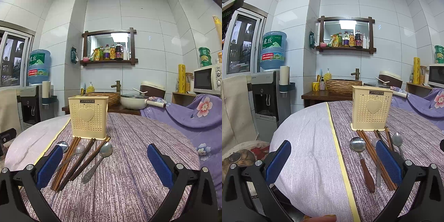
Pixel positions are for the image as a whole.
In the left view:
For my depth test, please say which of the round table near (139, 137) and the pot near (133, 101) is the farther object. Answer in a sentence.
The pot is further away.
Give the depth of the cream perforated utensil holder near (89, 118) relative to the camera. Tell me briefly.
14.1 in.
depth of point (97, 91)
Tell me briefly.
About 55.0 in from the camera.
